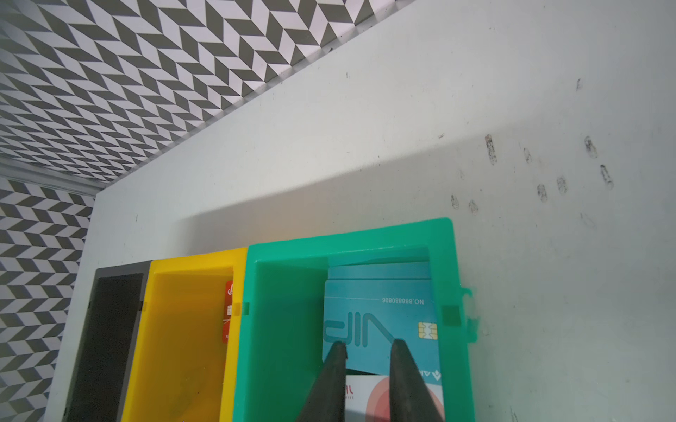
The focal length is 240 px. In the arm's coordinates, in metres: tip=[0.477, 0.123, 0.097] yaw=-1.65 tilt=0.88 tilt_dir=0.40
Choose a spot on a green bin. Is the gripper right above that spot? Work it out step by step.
Green bin: pixel (285, 328)
Spot straight below the gripper: (406, 334)
Error right in the image ~ -0.066 m
Error up in the image ~ 0.003 m
Image right, in the arm's axes = (cos(yaw), sin(yaw)) = (cos(-1.65), sin(-1.65)) = (-0.079, -0.997)
Image up, in the arm's axes = (-sin(yaw), cos(yaw)) = (0.997, -0.079)
Move = error right * image right + error up * image up = -0.066 * (-0.079, -0.997) + 0.003 * (0.997, -0.079) = (0.008, 0.066) m
New position = tip + move = (0.477, 0.123) + (0.008, 0.066) = (0.485, 0.189) m
Distance to move = sqrt(0.008**2 + 0.066**2) = 0.066 m
Lined up (within 0.02 m)? 0.066 >= 0.02, so no
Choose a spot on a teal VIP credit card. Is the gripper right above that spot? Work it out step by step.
Teal VIP credit card: pixel (381, 313)
Spot straight below the gripper: (406, 334)
Error right in the image ~ -0.016 m
Error up in the image ~ 0.011 m
Image right, in the arm's axes = (cos(yaw), sin(yaw)) = (cos(-1.65), sin(-1.65)) = (-0.079, -0.997)
Image up, in the arm's axes = (-sin(yaw), cos(yaw)) = (0.997, -0.079)
Move = error right * image right + error up * image up = -0.016 * (-0.079, -0.997) + 0.011 * (0.997, -0.079) = (0.012, 0.015) m
New position = tip + move = (0.477, 0.123) + (0.012, 0.015) = (0.489, 0.138) m
Distance to move = sqrt(0.012**2 + 0.015**2) = 0.019 m
Lined up (within 0.02 m)? 0.019 < 0.02, so yes
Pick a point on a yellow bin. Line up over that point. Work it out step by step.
Yellow bin: pixel (183, 328)
Spot straight below the gripper: (406, 334)
Error right in the image ~ -0.184 m
Error up in the image ~ -0.006 m, after correcting for the viewing angle (in raw pixels, the point is above the landing spot)
Image right, in the arm's axes = (cos(yaw), sin(yaw)) = (cos(-1.65), sin(-1.65)) = (-0.079, -0.997)
Image up, in the arm's axes = (-sin(yaw), cos(yaw)) = (0.997, -0.079)
Move = error right * image right + error up * image up = -0.184 * (-0.079, -0.997) + (-0.006) * (0.997, -0.079) = (0.009, 0.184) m
New position = tip + move = (0.477, 0.123) + (0.009, 0.184) = (0.486, 0.307) m
Distance to move = sqrt(0.009**2 + 0.184**2) = 0.184 m
Lined up before moving (within 0.02 m)? 0.184 >= 0.02, so no
